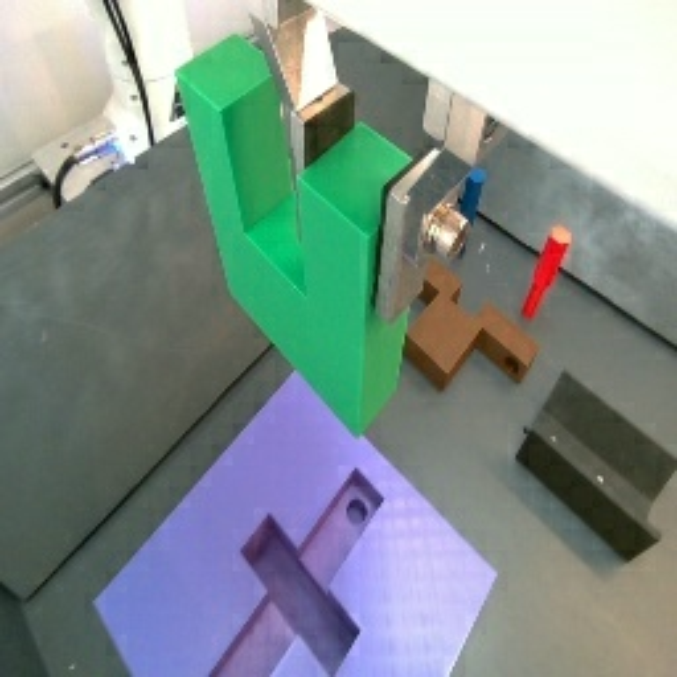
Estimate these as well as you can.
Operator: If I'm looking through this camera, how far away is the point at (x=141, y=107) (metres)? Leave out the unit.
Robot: 0.534
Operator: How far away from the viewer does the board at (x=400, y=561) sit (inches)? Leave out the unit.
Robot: 13.3
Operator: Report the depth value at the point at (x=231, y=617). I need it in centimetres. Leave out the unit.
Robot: 31.9
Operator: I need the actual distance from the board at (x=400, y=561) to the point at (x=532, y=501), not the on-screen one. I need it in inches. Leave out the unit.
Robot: 6.6
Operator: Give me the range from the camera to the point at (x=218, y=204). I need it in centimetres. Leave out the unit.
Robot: 20.4
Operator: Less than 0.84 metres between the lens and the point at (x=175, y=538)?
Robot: Yep.
